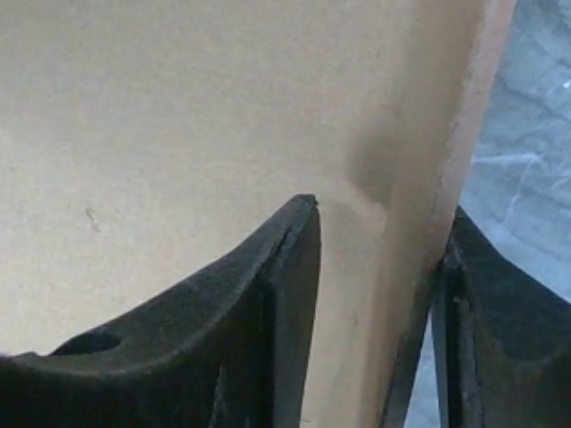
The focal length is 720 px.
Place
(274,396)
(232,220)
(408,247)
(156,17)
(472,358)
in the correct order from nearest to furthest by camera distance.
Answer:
(472,358)
(274,396)
(408,247)
(156,17)
(232,220)

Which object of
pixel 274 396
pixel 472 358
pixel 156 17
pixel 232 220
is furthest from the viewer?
pixel 232 220

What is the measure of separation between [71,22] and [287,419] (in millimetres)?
96

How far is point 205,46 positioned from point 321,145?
3.4 centimetres

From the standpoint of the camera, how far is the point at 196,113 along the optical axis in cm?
16.3

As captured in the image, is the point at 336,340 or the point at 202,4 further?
the point at 336,340

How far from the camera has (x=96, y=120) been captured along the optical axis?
0.549 ft

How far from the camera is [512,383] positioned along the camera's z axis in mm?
42

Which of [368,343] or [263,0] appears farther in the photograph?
[368,343]

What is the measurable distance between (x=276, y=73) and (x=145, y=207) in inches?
1.83

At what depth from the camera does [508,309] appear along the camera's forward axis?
0.09m

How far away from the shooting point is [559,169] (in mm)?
162

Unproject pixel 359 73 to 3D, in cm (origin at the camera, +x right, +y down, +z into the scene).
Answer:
(1.6, -3.0, 15.2)

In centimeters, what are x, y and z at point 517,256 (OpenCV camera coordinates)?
(5.8, 1.1, 17.5)

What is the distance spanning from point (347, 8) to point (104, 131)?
6.2cm

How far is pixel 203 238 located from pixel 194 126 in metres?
0.03

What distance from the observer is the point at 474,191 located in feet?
0.55

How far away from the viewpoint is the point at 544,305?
8.6 centimetres

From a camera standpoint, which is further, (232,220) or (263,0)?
(232,220)

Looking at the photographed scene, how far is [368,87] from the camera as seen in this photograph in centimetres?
15.4

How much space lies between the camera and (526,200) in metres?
0.17

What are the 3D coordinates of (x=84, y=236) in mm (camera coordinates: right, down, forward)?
(-47, 5, 182)
